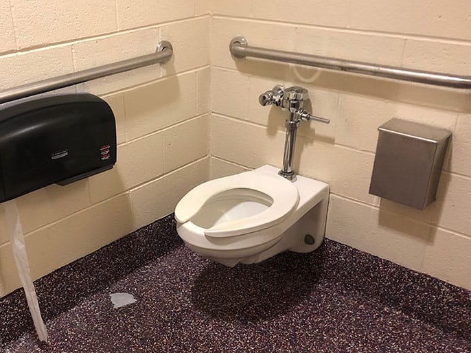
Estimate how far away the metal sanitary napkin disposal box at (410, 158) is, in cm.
163.9
